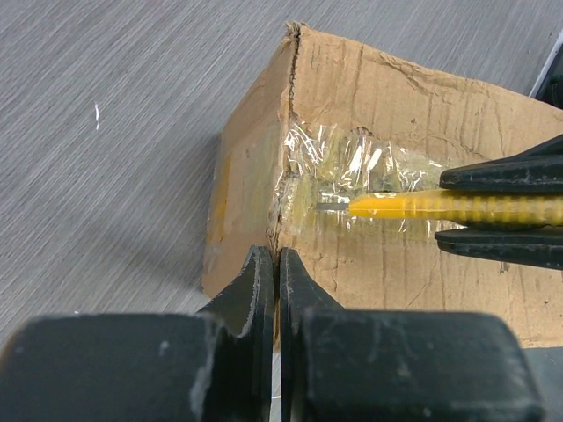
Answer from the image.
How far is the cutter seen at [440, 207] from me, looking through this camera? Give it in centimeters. 11cm
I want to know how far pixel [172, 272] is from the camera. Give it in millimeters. 295mm
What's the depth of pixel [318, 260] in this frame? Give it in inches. 6in
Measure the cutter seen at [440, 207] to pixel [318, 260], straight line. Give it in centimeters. 6cm
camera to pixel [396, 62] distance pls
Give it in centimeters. 18cm
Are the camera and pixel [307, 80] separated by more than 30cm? nope
